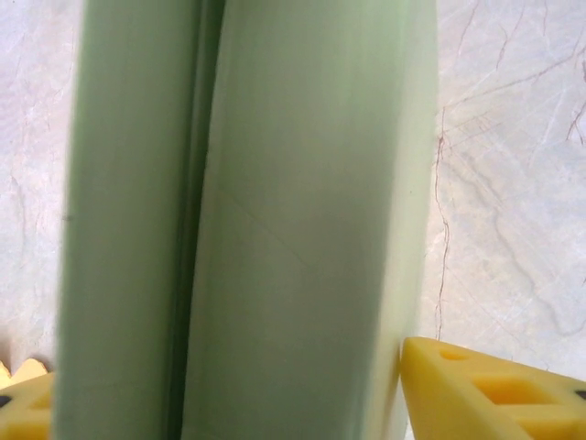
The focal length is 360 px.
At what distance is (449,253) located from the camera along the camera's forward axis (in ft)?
0.493

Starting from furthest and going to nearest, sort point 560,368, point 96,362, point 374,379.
point 560,368
point 374,379
point 96,362

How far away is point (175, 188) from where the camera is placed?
0.060m

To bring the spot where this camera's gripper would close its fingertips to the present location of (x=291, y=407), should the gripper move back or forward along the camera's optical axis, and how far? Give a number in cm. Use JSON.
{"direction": "back", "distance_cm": 3.0}

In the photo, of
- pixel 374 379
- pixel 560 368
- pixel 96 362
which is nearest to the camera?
pixel 96 362

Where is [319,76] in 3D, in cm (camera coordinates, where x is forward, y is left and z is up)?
(6.4, -0.6, 2.6)

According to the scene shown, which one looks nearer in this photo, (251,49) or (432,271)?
(251,49)

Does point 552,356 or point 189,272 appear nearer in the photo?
point 189,272

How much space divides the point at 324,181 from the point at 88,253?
0.125 ft

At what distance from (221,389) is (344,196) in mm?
40

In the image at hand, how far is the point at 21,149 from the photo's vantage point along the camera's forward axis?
285 millimetres

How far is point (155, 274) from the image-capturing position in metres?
0.056

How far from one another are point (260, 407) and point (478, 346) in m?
0.117

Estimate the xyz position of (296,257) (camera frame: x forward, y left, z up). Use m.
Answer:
(0.063, -0.001, -0.006)

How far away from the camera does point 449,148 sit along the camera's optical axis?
0.500 ft

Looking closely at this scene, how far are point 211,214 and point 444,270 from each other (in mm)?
119

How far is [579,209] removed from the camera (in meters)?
0.132

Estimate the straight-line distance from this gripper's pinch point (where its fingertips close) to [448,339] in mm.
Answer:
88

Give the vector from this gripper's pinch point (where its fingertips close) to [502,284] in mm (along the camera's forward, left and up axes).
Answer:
(49, -84, 10)

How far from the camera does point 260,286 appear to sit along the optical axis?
6.3cm

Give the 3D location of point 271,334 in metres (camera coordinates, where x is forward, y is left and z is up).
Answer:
(0.062, 0.003, -0.020)

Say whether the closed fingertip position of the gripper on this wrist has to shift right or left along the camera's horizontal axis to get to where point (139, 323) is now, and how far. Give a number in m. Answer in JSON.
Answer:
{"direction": "left", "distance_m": 0.023}

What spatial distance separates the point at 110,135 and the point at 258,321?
1.48 inches

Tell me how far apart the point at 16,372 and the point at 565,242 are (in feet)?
1.162

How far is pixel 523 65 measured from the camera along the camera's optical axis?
14.2 cm

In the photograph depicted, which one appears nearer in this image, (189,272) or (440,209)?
(189,272)

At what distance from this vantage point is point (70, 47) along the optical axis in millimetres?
265
